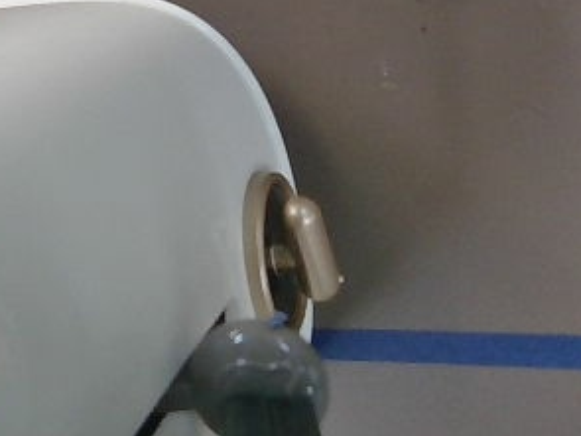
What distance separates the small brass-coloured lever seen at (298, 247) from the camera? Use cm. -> It's about 21.5 cm away.
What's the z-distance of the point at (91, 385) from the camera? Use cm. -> Its depth is about 14.4 cm.
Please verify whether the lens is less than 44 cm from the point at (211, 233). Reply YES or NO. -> YES
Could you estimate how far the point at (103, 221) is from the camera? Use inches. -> About 6.2 in.
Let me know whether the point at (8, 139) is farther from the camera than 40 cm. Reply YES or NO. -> NO
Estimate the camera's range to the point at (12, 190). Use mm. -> About 143 mm.
